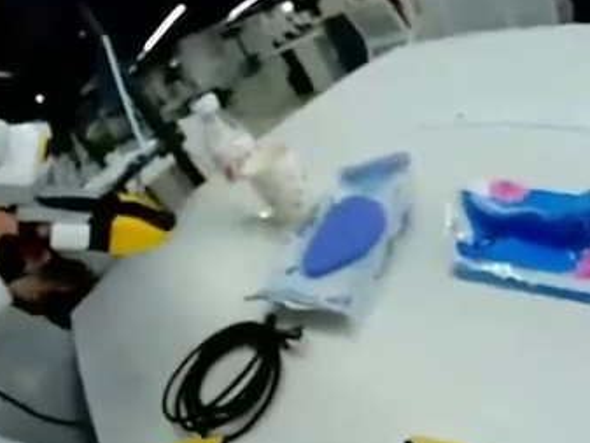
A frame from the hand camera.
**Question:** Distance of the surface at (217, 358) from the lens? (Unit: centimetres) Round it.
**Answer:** 31 cm

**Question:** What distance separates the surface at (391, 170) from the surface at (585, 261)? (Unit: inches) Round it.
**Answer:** 9 in

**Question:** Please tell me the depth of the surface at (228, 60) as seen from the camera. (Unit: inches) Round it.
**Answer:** 176 in

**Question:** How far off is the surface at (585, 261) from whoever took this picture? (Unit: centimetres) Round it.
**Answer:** 19 cm

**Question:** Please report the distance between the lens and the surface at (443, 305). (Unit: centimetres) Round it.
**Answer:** 24 cm

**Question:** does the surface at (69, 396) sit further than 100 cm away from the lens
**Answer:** Nope

